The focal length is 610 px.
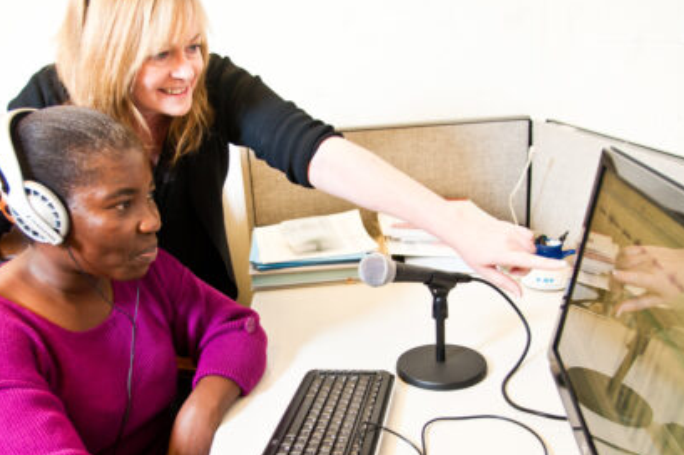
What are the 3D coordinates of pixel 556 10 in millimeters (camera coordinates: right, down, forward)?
(584, -587, 1777)

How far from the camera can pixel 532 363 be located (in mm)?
1043

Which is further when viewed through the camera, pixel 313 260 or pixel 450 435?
pixel 313 260

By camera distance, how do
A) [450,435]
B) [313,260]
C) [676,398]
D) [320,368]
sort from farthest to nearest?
[313,260]
[320,368]
[450,435]
[676,398]

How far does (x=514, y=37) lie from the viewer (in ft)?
6.33

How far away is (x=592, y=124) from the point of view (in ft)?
4.81

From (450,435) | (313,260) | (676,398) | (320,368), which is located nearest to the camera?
(676,398)

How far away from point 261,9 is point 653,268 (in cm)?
163

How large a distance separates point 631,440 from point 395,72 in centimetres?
158

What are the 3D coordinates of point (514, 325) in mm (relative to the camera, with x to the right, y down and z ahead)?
(336, 194, 1199)

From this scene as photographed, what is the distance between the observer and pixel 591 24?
4.92 ft

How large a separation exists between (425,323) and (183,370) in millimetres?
509

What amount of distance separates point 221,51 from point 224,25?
0.07 m

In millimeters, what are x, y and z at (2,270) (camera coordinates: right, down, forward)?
(-512, 65, 894)

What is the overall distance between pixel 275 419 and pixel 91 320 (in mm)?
325

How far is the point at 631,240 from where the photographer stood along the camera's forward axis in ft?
2.11

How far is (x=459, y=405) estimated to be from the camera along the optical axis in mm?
924

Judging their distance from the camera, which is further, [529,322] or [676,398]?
[529,322]

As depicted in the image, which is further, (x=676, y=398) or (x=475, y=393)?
(x=475, y=393)

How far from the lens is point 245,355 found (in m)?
1.03

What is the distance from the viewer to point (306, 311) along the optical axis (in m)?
1.35

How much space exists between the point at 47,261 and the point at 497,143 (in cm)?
131

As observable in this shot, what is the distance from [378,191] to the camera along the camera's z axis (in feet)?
3.75
